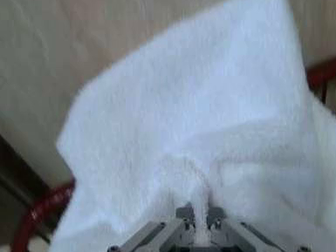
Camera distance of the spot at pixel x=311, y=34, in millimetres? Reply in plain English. Seen from the camera, the spot at pixel x=311, y=34 lies at a depth of 254mm.
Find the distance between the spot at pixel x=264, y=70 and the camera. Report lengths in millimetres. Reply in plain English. The spot at pixel x=264, y=70 sits 215mm from the camera.
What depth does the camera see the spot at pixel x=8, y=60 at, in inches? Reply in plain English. The spot at pixel x=8, y=60 sits 10.5in from the camera.
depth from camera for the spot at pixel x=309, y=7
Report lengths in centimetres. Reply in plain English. Measured from the camera, the spot at pixel x=309, y=7 is 23.6cm away.
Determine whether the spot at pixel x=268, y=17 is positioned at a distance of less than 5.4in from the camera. no
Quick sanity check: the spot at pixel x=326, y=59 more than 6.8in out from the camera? yes
